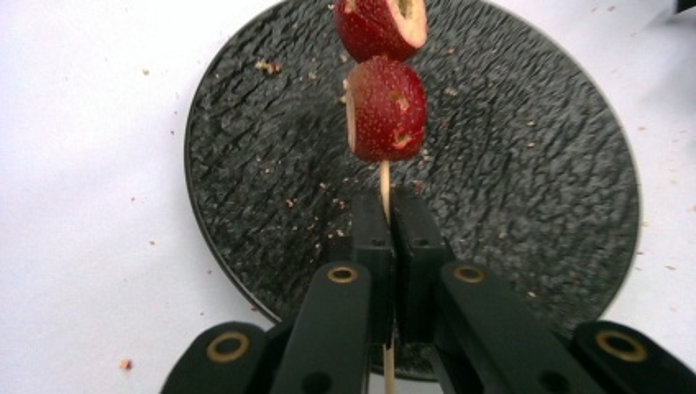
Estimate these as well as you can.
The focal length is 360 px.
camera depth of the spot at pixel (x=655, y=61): 23.7cm
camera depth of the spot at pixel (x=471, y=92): 19.6cm
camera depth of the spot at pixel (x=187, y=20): 20.8cm
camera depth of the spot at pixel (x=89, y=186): 16.0cm
